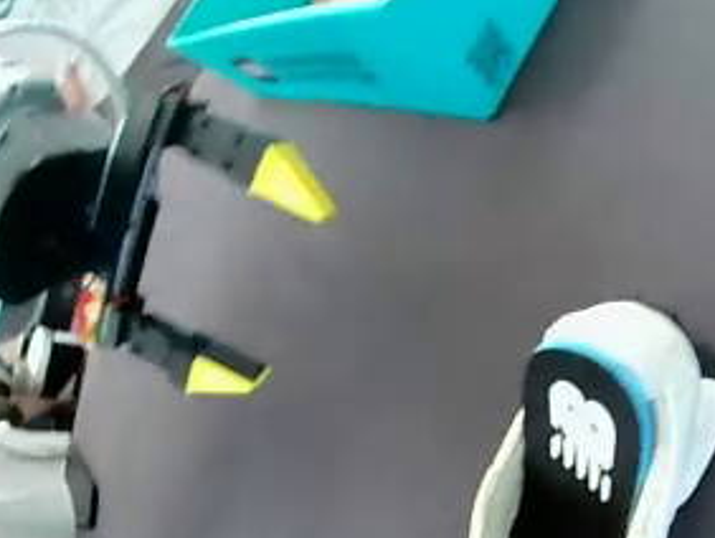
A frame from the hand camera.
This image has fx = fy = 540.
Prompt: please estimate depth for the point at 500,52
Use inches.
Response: 14.4 inches

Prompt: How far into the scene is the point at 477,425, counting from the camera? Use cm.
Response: 32.4 centimeters

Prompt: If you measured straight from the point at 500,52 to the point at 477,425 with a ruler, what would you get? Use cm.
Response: 26.8 centimeters

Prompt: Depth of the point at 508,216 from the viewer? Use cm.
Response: 35.5 centimeters

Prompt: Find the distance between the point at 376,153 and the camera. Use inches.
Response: 18.2 inches

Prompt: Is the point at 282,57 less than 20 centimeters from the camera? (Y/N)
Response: N

